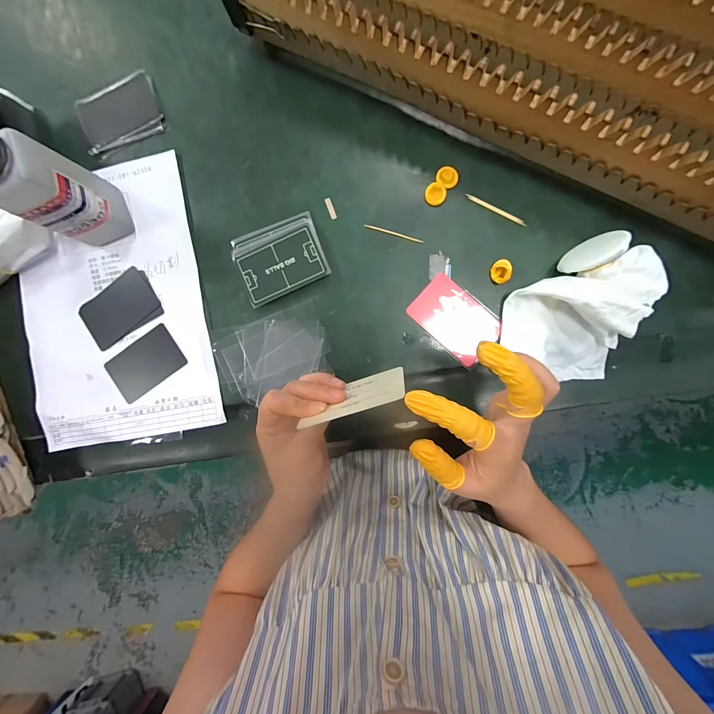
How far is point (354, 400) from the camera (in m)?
0.243
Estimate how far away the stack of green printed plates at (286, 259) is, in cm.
32.1
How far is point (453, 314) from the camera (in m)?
0.310
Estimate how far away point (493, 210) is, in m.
0.304
